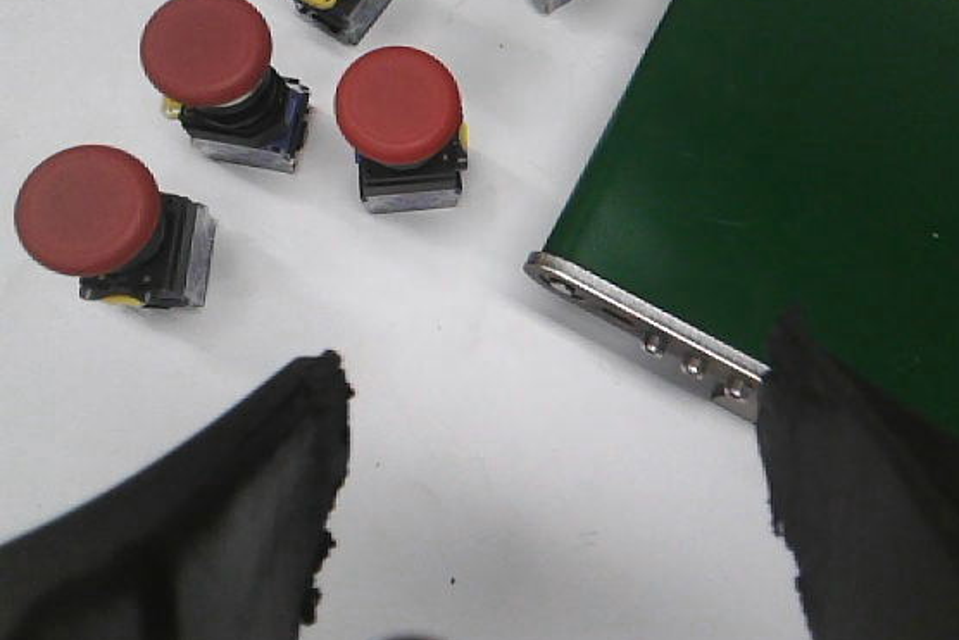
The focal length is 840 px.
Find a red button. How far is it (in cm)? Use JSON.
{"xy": [90, 202], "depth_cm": 24.2}
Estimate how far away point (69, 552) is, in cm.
7.1
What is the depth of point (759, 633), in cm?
29.8
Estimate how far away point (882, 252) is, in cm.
26.9
